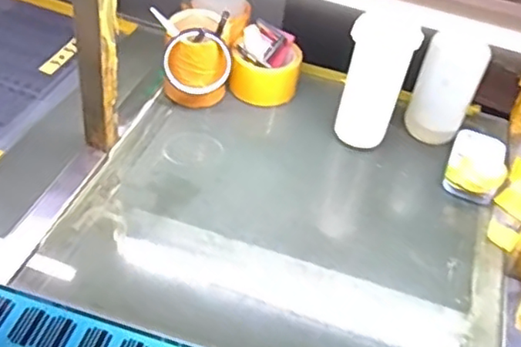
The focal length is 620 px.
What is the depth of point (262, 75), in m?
0.814
